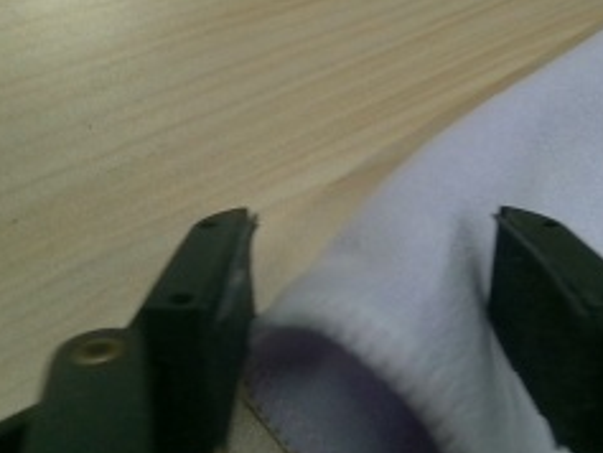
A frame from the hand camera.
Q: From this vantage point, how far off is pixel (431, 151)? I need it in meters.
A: 0.139 m
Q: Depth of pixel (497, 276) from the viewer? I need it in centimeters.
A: 9.4 cm
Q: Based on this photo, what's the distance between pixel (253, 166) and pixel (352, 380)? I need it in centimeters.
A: 7.0 cm
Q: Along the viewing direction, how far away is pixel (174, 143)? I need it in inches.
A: 5.6 in
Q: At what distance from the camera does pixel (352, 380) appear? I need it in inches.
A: 3.6 in
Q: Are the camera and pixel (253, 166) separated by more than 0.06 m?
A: Yes
